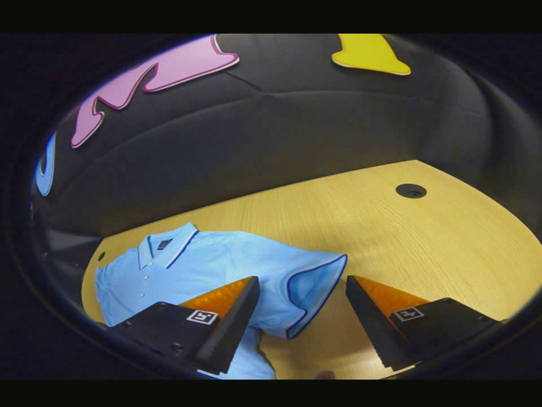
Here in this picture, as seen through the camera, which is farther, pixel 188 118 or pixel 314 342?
pixel 188 118

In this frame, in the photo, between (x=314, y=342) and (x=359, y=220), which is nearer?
(x=314, y=342)

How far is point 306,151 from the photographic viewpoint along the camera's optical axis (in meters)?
0.313

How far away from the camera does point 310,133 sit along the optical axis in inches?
11.09

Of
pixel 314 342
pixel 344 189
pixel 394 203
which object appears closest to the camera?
pixel 314 342

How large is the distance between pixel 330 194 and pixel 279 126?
0.160m

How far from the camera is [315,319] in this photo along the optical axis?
10.9cm

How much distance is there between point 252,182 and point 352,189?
200 mm

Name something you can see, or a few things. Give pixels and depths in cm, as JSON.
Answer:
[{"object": "light wooden table", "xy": [388, 226], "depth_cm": 17.2}]

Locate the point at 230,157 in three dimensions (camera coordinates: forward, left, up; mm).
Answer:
(305, 80, 99)

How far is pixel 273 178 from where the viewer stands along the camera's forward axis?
0.357 meters

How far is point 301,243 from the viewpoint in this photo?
0.202 m

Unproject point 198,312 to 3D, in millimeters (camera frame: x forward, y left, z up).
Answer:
(68, 45, -66)

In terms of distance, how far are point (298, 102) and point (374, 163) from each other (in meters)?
0.242

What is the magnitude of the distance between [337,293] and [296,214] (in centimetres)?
14.8

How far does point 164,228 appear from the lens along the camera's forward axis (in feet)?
1.198

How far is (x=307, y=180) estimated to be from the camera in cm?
36.6

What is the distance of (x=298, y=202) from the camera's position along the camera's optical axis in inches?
11.13
